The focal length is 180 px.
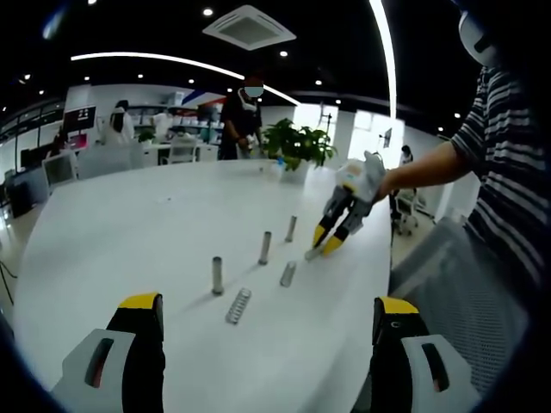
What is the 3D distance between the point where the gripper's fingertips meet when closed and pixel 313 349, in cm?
11.5

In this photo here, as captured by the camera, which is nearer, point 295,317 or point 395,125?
point 295,317

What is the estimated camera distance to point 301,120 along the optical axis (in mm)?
5090

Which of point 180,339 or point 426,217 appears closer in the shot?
point 180,339

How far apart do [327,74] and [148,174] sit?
445.0cm

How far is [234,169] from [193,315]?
3.161 ft

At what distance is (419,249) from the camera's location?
26.8cm

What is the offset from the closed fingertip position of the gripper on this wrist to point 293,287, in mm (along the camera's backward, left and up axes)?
(-140, -28, -54)

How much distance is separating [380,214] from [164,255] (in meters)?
0.74

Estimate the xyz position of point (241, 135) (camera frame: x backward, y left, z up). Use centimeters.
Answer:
(-150.8, 27.3, 69.1)

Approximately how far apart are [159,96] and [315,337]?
18.035 feet

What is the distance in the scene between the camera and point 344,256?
34.9 cm

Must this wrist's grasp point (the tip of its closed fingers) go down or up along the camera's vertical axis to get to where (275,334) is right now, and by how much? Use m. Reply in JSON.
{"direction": "down", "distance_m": 0.082}

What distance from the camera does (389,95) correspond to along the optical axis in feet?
10.10

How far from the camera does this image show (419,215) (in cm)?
373.4

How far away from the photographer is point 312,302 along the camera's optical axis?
231 mm

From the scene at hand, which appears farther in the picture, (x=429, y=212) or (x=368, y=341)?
(x=429, y=212)

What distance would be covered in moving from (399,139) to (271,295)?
517.0 cm

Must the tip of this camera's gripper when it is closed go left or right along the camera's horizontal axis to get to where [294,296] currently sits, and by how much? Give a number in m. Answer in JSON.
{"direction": "right", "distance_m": 0.028}

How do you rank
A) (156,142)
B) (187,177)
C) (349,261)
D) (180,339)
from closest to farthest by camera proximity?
(180,339) < (349,261) < (187,177) < (156,142)

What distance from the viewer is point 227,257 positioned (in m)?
0.30

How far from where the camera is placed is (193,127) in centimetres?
390.1

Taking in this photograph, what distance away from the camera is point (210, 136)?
3825 millimetres

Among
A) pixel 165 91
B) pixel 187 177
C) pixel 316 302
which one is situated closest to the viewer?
pixel 316 302

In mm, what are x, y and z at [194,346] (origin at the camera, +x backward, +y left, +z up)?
(-142, 83, -141)

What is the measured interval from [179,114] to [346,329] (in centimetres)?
534.0

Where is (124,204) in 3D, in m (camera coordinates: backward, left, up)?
(-0.405, 0.433, 0.025)
